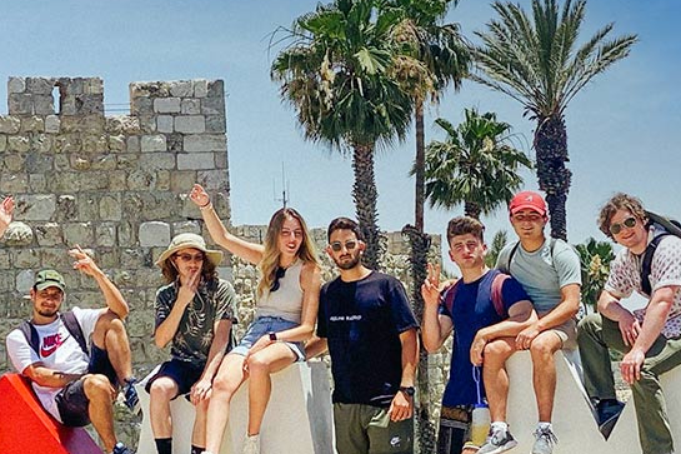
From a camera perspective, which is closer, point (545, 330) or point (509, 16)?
point (545, 330)

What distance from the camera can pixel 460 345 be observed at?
777 cm

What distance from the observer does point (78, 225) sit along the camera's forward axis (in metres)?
16.2

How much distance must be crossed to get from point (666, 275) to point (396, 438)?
1.70 metres

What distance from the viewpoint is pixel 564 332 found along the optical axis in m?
7.62

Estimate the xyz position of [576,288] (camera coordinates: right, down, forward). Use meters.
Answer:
(1.23, 0.32, 7.55)

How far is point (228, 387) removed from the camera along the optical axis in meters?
7.67

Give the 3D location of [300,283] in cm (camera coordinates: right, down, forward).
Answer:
(-22, 31, 794)

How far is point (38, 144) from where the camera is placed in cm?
1630

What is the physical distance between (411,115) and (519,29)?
3.14 m

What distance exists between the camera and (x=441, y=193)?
27882 mm

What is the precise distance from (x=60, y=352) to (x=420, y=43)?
54.2ft

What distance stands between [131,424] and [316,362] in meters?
8.67

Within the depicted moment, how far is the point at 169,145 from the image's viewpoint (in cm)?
1632

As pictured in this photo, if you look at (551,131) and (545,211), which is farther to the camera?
(551,131)

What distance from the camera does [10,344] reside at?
8444mm

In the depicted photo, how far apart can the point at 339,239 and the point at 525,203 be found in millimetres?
1000

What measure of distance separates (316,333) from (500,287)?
3.50ft

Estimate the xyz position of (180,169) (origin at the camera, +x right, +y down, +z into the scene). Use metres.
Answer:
(-1.78, -0.64, 16.29)

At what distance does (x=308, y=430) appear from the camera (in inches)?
309
